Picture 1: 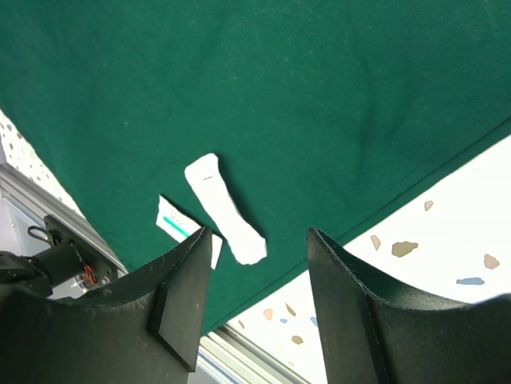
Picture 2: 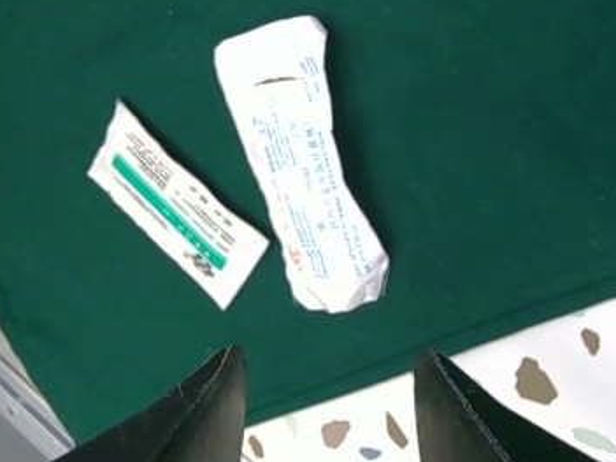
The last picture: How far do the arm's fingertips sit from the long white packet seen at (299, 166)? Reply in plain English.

Approximately 13cm.

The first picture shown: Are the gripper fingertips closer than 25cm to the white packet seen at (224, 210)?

yes

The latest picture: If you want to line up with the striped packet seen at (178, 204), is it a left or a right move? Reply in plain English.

Left for the striped packet seen at (178, 204).

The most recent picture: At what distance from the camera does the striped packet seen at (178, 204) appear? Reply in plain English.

It's roughly 31cm from the lens.

